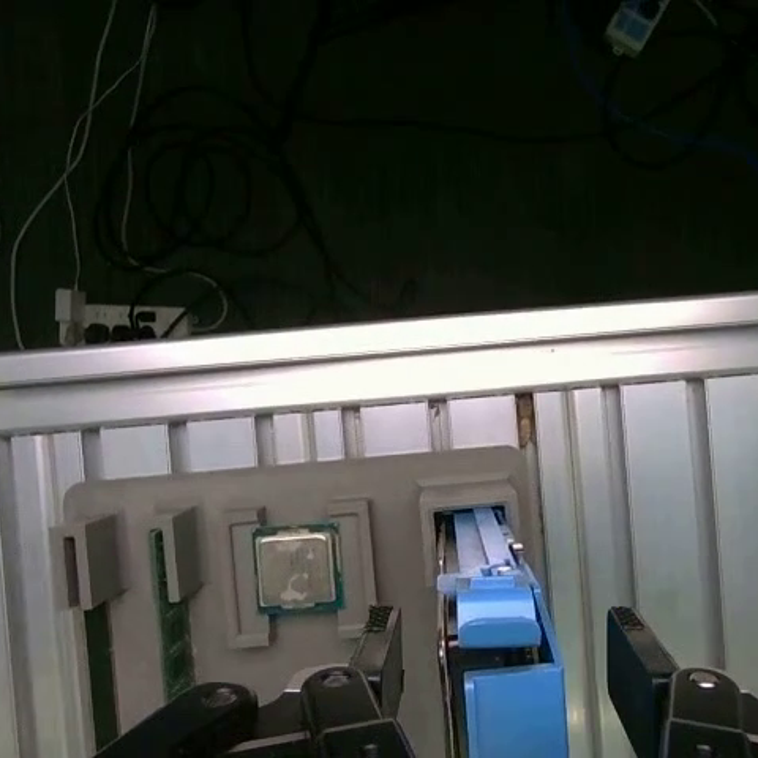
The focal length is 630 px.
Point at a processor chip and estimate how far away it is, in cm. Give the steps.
Pixel: (296, 556)
Opposite edges: (295, 526), (300, 609)
Size in the image = sqrt((300 - 295)^2 + (609 - 526)^2) = 83 px
True size ≈ 3.6 cm
Depth = focal length * true size / size in the image = 630 * 3.6 / 83 = 27.3 cm
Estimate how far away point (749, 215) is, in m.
1.14
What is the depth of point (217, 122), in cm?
111.3
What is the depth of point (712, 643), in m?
0.29
